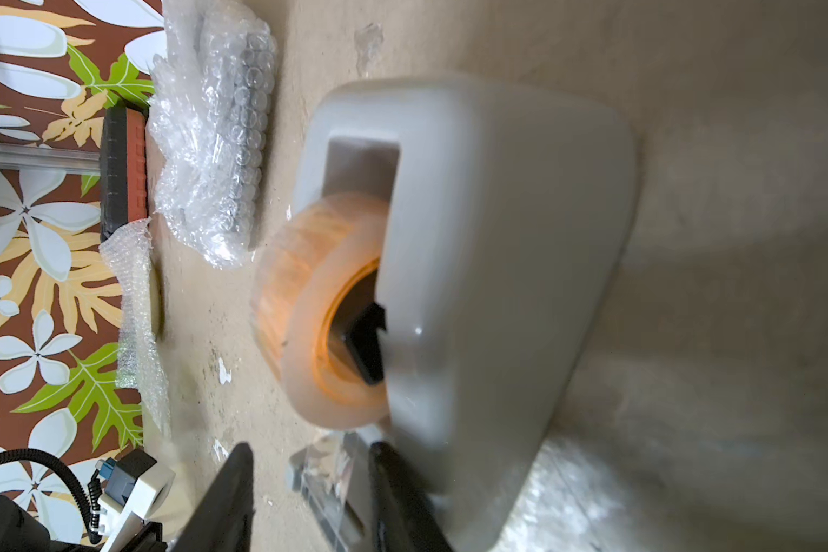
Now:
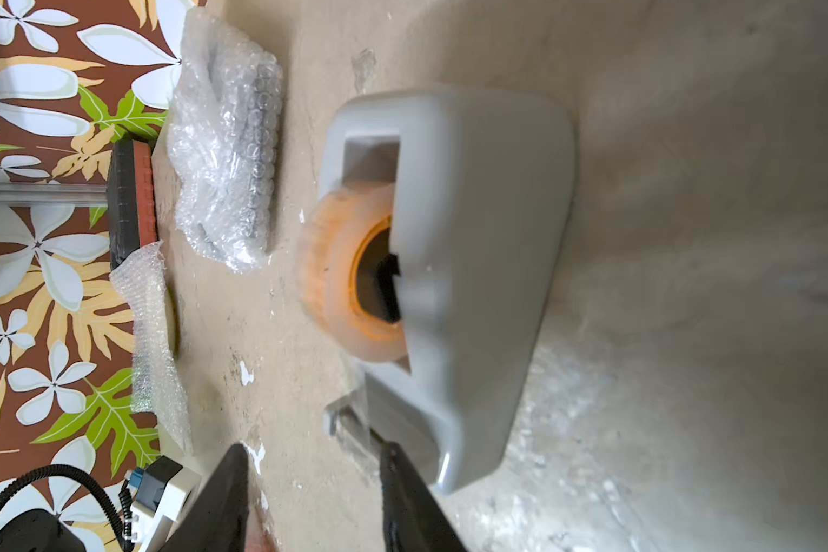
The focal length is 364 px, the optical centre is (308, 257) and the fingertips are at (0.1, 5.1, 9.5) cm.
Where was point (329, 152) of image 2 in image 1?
[309, 153]
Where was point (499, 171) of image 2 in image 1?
[538, 205]
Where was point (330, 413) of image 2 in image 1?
[296, 465]
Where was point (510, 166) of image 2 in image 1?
[553, 197]
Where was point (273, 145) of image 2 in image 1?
[262, 129]
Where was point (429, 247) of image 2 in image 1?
[427, 304]
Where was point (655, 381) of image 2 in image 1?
[716, 503]
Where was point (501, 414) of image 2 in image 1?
[501, 490]
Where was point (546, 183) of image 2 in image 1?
[596, 222]
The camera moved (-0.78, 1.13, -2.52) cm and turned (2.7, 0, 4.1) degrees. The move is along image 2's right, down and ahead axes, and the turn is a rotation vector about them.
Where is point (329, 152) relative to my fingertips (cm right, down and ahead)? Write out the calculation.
In image 1: (309, 153)
Lens distortion: small
Without the rotation = (309, 153) rotated by (-2.7, 0, -4.1) degrees = (302, 171)
Disparity in x = 302 - 329 = -27 px
Pixels from centre = 302 - 308 = -6 px
Depth = (focal length · move right - pixels from centre · move ahead) / disparity = (364 · (-0.78) - (-6) · (-2.52)) / (-27) = (-283.92 - 15.12) / (-27) = -299.04 / (-27) = 11.1 cm
Right of the camera ≈ 0.6 cm
Down from the camera ≈ -3.0 cm
Offset = (right, down, depth) - fingertips = (0.6, -3.0, 11.1) - (0.1, 5.1, 9.5) = (0.5, -8.1, 1.6) cm
Between the fingers? no
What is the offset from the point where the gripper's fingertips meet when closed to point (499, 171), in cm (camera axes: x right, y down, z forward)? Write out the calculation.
In image 1: (538, 205)
Lens distortion: small, but non-square pixels can throw off triangulation
Estimated depth ≈ 8.7 cm
Right of the camera = (x - centre x) · depth / focal length = (499 - 308) · 8.7 / 364 = 4.6 cm
Down from the camera = (y - centre y) · depth / focal length = (171 - 257) · 8.7 / 364 = -2.1 cm
Offset = (right, down, depth) - fingertips = (4.6, -2.1, 8.7) - (0.1, 5.1, 9.5) = (4.5, -7.2, -0.8) cm
Between the fingers? no
